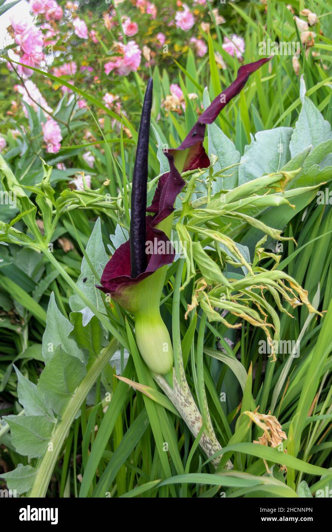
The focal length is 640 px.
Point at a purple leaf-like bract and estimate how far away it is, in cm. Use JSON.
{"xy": [170, 191], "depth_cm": 80.9}
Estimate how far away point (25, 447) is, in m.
1.014
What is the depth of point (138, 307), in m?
0.857
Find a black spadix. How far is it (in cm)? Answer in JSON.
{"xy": [139, 189], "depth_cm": 82.8}
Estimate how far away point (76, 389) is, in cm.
105.0
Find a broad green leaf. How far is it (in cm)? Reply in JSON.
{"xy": [88, 274], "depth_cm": 107.7}
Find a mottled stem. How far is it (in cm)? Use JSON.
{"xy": [192, 415], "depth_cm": 91.2}
